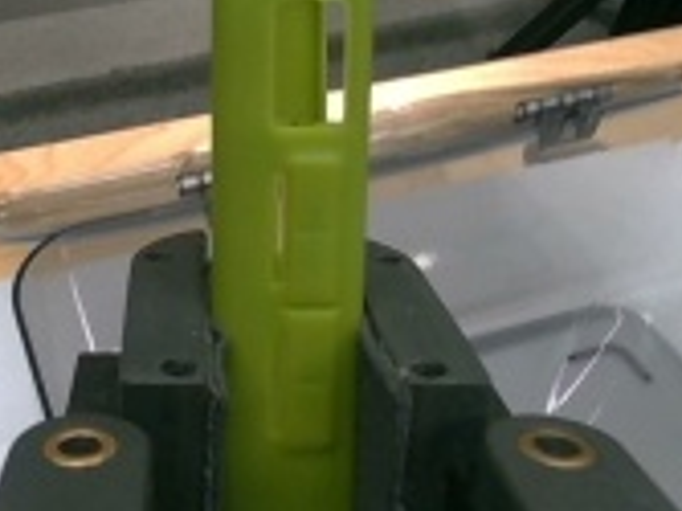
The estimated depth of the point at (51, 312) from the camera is 0.197m.
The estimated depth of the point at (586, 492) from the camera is 0.071m.
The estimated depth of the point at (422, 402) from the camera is 0.080m.
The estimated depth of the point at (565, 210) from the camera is 0.388m.
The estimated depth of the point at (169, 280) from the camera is 0.100m.
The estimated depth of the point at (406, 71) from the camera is 1.559m.
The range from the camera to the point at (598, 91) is 0.274m.
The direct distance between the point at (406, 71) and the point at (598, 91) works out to 1.313m.
